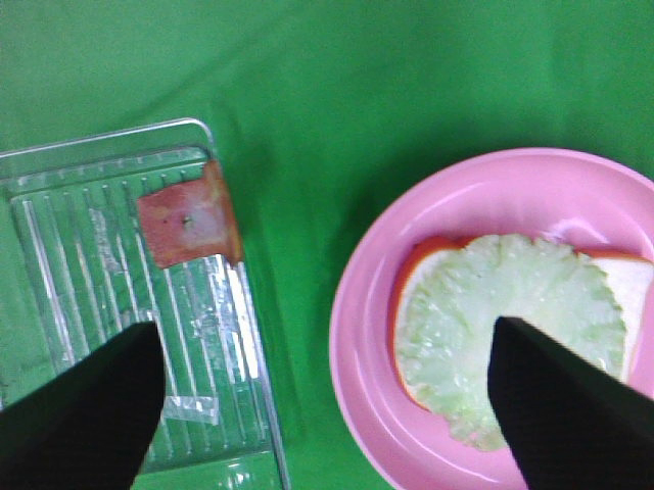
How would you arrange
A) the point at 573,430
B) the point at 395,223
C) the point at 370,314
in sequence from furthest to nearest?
1. the point at 370,314
2. the point at 395,223
3. the point at 573,430

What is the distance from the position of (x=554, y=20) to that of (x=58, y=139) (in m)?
0.28

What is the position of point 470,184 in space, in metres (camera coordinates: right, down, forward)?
(0.077, -0.020, 0.266)

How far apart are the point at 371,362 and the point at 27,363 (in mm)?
197

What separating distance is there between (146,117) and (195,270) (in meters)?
0.09

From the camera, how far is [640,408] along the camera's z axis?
0.259 feet

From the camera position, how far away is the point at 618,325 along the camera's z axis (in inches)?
10.50

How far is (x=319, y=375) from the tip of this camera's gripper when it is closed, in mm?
184

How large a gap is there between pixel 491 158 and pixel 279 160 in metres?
0.11

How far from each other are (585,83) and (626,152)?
1.80 inches

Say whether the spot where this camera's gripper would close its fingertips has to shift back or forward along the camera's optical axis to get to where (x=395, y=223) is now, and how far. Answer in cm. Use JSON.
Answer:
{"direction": "forward", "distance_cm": 14.1}

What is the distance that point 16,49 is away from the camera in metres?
0.27

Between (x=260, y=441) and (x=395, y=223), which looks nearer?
(x=395, y=223)

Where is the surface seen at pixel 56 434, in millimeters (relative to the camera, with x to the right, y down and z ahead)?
(-39, 31, 75)

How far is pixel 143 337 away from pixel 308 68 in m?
0.20

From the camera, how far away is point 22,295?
0.941ft

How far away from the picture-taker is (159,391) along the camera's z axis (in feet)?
0.38

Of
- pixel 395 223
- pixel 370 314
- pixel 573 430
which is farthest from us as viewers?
pixel 370 314

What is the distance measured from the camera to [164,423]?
295mm

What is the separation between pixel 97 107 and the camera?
27.6 centimetres

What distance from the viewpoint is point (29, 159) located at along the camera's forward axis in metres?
0.28

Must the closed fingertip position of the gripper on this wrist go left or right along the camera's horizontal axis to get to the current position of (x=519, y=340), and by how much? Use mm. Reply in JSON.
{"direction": "right", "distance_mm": 40}

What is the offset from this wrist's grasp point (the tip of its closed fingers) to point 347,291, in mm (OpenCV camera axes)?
(12, 4, 141)

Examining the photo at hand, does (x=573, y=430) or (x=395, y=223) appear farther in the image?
(x=395, y=223)

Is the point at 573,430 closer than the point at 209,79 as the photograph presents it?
Yes

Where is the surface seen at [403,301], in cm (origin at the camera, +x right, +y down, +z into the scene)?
(4.2, 4.2, 27.0)

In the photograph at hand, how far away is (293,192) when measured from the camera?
283mm
